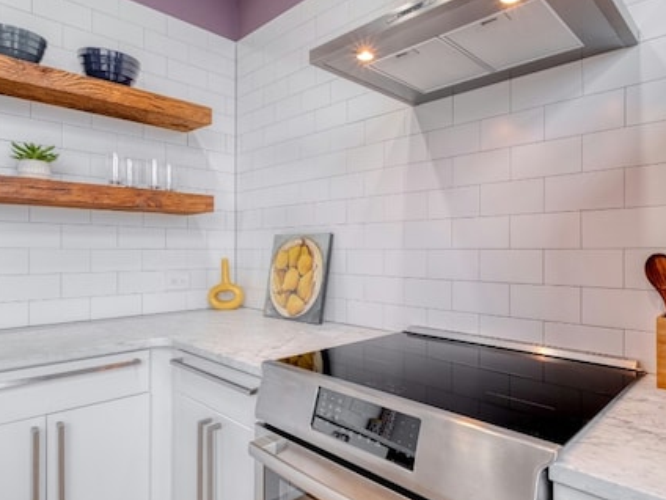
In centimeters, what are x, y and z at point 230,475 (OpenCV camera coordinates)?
(-30, 68, 137)

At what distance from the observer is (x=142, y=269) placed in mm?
2305

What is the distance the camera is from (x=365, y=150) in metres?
1.83

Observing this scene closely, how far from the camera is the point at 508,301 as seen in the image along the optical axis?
1.34m

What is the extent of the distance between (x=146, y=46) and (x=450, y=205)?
1.79m

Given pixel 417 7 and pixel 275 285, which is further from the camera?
pixel 275 285

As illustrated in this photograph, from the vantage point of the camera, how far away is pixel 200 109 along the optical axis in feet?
7.20

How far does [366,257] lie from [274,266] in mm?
550

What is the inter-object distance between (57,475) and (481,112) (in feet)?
5.89

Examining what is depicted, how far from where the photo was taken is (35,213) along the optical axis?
202 cm

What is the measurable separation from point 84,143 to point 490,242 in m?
1.86

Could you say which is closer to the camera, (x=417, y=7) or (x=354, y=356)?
(x=417, y=7)

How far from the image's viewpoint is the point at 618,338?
3.63 feet

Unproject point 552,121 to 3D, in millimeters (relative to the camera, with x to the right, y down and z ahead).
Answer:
(658, -382, 1255)

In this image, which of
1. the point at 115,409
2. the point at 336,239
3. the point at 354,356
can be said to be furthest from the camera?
the point at 336,239

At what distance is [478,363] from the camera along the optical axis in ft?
3.81

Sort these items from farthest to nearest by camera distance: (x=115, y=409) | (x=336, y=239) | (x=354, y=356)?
(x=336, y=239)
(x=115, y=409)
(x=354, y=356)

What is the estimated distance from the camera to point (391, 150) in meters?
1.73

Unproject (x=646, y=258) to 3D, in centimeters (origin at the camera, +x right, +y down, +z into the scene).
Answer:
(82, 2, 106)

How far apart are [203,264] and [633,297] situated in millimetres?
2062

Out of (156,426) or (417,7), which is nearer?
(417,7)

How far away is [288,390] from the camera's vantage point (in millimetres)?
1112

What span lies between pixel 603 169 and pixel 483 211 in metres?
0.38
